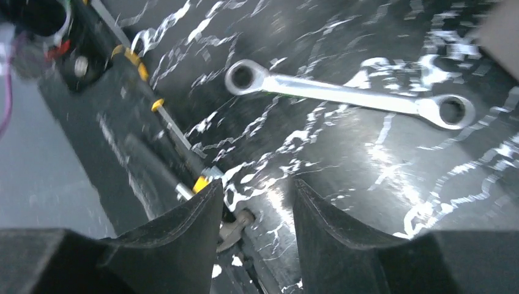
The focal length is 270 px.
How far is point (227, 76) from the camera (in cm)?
29.0
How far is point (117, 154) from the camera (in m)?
0.324
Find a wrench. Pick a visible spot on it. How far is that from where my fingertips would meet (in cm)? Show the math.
Where the fingertips would meet: pixel (256, 183), depth ≈ 14.9 cm
Wrench: pixel (249, 79), depth ≈ 28.7 cm
Forward = object depth − fingertip depth = 28.7 − 14.9 = 13.8 cm
Right of the fingertips ≈ -1.0 cm
Down from the fingertips ≈ -9.5 cm
Distance = √(forward² + right² + down²) = √(13.8² + (-1.0)² + (-9.5)²) = 16.8 cm
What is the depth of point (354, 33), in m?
0.265
